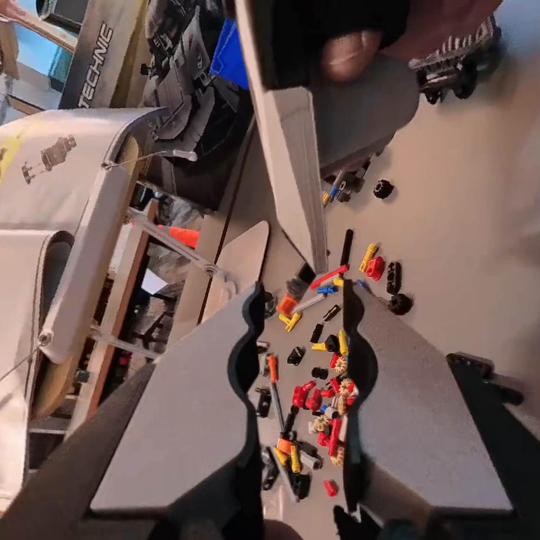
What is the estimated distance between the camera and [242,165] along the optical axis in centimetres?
66.0

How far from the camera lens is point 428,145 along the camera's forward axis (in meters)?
0.26

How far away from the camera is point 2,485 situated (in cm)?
31.9

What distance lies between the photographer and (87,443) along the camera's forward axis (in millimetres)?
73

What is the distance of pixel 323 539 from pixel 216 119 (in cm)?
64.1

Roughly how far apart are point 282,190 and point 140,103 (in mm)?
586

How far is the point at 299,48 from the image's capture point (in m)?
0.12

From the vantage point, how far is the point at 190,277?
723mm

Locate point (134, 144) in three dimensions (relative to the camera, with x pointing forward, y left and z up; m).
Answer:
(0.469, 0.148, 0.134)

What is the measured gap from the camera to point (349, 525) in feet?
0.64

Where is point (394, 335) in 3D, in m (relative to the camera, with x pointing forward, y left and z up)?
(0.099, -0.035, -0.019)

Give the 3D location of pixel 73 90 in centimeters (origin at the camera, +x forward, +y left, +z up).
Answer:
(61.8, 27.5, 24.7)

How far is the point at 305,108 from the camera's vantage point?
0.420ft

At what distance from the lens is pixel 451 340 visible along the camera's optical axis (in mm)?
186
